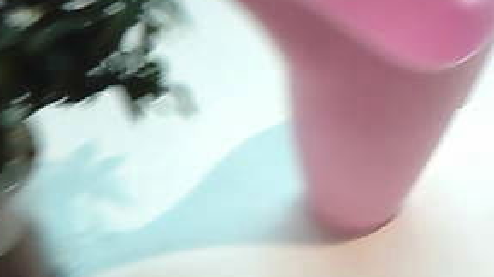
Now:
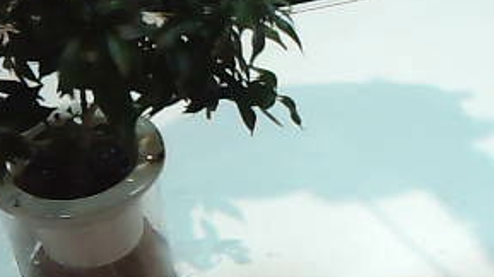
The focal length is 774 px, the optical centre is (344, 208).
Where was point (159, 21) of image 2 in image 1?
[30, 19]
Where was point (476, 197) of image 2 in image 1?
hidden
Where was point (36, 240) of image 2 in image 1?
out of view
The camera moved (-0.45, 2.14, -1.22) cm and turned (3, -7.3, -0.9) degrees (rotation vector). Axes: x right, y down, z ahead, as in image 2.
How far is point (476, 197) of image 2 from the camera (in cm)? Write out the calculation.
Same point in image 1: hidden, so can't triangulate
Depth ≈ 67.9 cm
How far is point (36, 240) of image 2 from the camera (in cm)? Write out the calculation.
Same point in image 1: out of view, so can't triangulate
Depth ≈ 49.9 cm
